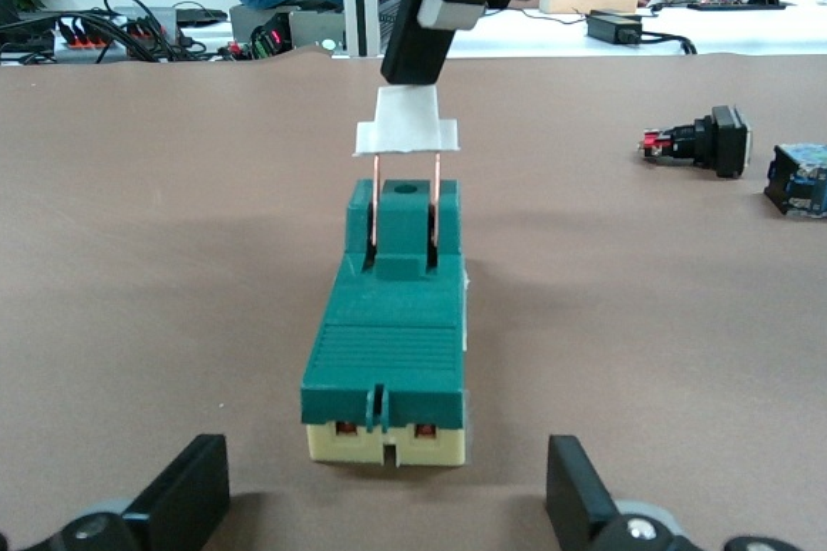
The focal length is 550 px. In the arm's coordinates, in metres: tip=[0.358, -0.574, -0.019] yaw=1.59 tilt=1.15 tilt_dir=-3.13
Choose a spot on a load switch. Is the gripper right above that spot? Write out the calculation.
Load switch: pixel (385, 339)
Where the gripper would land: (386, 468)
Gap right in the image ≈ 0.001 m
Gap up in the image ≈ 0.015 m
Image right, in the arm's axes = (cos(yaw), sin(yaw)) = (cos(1.59), sin(1.59)) = (-0.019, 1.000)
Image up, in the arm's axes = (-sin(yaw), cos(yaw)) = (-1.000, -0.019)
Move = gap right × image right + gap up × image up = 0.001 × (-0.019, 1.000) + 0.015 × (-1.000, -0.019) = (-0.015, 0.001) m
New position = tip + move = (0.358, -0.574) + (-0.015, 0.001) = (0.343, -0.573) m
Distance to move = √((-0.015)² + 0.001²) = 0.015 m
Lined up (within 0.02 m)? 0.015 < 0.02, so yes
